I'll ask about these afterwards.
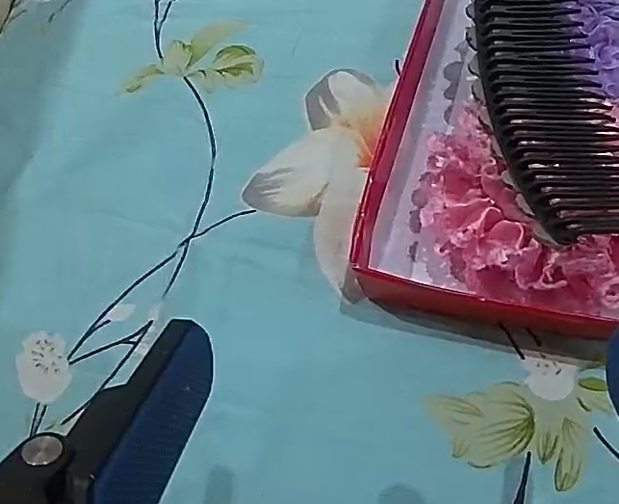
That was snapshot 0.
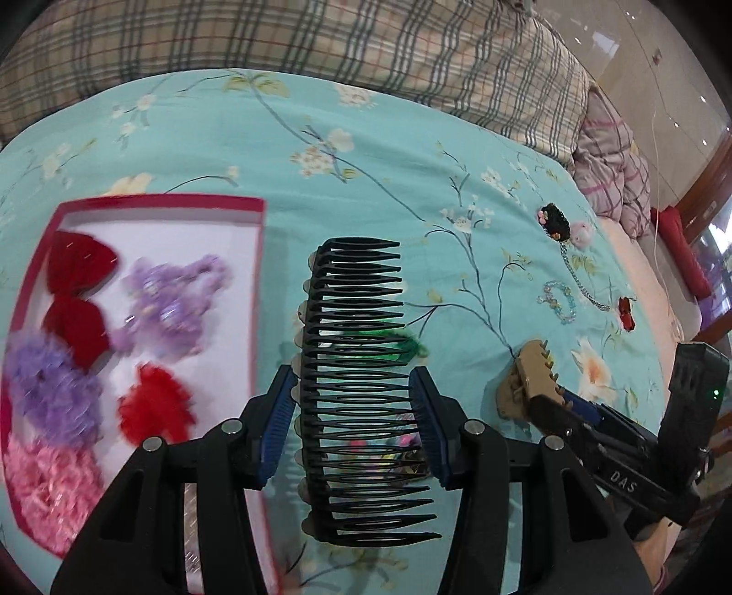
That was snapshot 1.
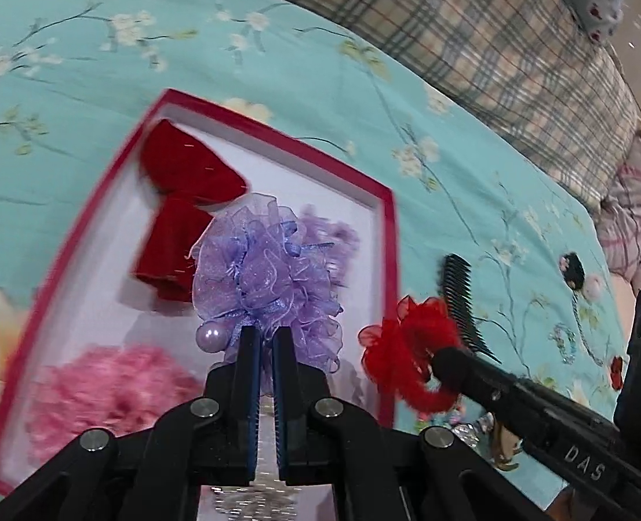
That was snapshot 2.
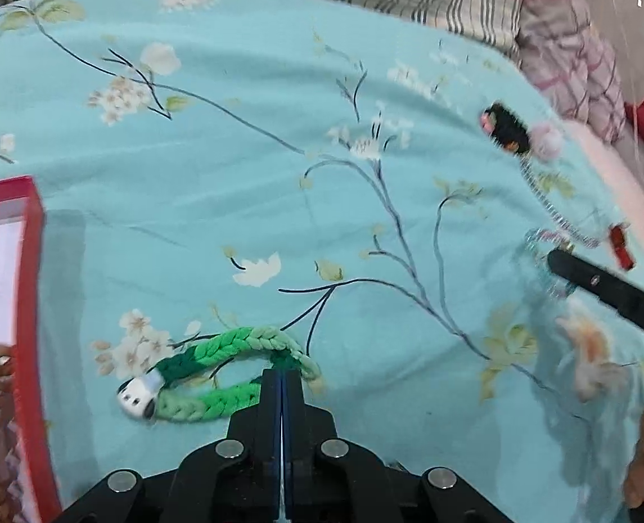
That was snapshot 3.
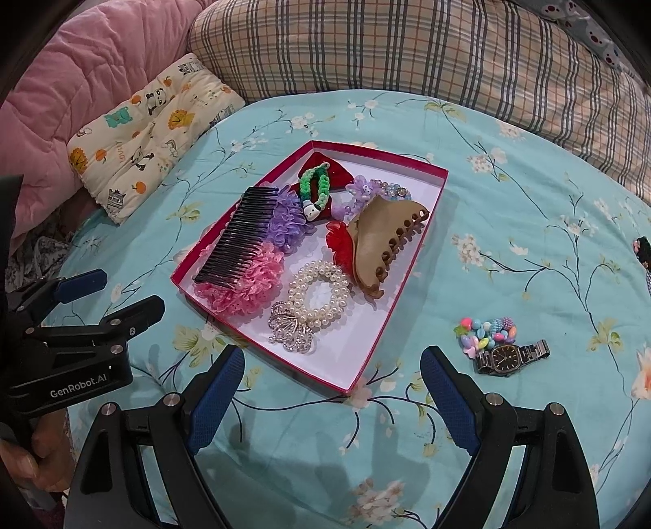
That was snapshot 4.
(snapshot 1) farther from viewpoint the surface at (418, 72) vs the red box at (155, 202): The surface at (418, 72)
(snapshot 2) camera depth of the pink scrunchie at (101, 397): 122 millimeters
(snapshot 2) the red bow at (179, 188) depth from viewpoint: 212 millimeters
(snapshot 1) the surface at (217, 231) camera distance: 208 millimeters
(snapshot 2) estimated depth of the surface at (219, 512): 154 millimeters
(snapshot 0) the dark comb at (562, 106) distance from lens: 184 millimeters
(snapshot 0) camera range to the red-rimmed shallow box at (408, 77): 216 millimeters
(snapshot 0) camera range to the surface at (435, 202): 200 millimeters
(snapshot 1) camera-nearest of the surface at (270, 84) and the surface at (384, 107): The surface at (270, 84)
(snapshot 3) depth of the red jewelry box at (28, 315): 109 millimeters
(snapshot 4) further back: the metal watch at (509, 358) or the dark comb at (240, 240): The dark comb
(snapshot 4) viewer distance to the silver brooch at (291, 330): 206 millimeters
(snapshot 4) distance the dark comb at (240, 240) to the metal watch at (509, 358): 272 millimeters
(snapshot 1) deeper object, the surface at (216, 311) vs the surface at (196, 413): The surface at (216, 311)
